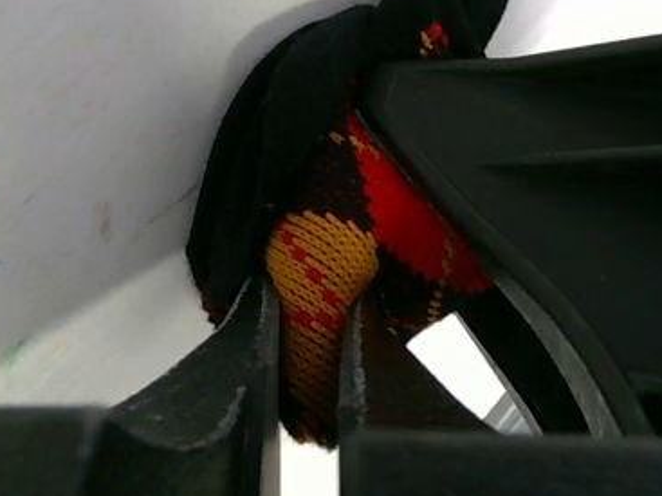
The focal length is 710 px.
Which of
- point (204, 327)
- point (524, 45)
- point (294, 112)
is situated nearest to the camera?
point (294, 112)

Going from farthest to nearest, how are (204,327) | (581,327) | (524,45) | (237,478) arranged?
(524,45) > (204,327) > (581,327) > (237,478)

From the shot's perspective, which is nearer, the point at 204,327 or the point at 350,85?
the point at 350,85

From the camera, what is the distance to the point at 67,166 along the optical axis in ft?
0.419

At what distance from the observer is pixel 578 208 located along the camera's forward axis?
11.7 centimetres

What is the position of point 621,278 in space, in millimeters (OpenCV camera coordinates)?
(45, 5, 109)

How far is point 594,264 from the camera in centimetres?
11.1

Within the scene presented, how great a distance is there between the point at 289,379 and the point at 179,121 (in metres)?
0.055

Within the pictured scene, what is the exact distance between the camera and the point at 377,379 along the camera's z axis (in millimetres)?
91

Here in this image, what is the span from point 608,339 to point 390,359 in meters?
0.033

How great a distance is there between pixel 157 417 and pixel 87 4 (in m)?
0.074

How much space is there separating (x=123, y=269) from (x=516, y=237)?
0.080 meters

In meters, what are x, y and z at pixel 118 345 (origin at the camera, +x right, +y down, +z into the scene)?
(-0.046, 0.021, 0.156)

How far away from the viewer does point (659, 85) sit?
12.4 cm

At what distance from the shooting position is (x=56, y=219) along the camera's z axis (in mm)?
131

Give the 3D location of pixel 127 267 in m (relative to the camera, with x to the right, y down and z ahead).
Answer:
(-0.042, 0.004, 0.148)

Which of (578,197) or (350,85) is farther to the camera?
(350,85)

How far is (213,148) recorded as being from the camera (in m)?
0.146

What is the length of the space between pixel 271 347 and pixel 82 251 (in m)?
0.054

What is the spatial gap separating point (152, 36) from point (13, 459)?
0.105m

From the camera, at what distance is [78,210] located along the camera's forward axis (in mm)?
133

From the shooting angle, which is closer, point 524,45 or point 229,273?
point 229,273

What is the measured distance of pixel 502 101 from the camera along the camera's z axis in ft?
0.433
